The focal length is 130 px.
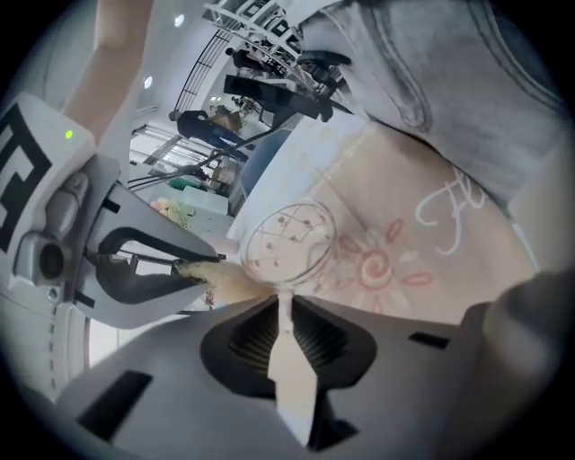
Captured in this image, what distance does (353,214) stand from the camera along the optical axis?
181 mm

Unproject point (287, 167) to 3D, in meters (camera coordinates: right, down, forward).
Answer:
(0.008, -0.187, 0.386)

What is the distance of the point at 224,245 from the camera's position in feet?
1.401

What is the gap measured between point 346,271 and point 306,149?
0.329 metres

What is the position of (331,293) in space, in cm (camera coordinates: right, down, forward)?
(6.1, 8.5, 16.7)

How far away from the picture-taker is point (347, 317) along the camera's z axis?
0.199 feet

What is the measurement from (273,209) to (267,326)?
307 mm

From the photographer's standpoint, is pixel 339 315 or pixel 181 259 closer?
pixel 339 315

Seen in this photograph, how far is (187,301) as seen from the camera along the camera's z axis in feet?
0.286

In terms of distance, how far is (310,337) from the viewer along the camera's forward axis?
0.076 metres

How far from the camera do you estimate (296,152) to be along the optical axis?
0.379m

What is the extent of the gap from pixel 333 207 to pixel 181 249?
0.208 metres

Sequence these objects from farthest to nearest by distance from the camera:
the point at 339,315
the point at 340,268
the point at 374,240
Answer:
the point at 340,268 → the point at 374,240 → the point at 339,315

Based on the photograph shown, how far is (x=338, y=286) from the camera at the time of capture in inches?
6.44

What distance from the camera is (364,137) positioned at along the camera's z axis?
203 millimetres

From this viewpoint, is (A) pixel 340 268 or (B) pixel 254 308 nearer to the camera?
(B) pixel 254 308

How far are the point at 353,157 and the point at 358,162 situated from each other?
0.68 inches

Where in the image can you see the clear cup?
(288, 238)
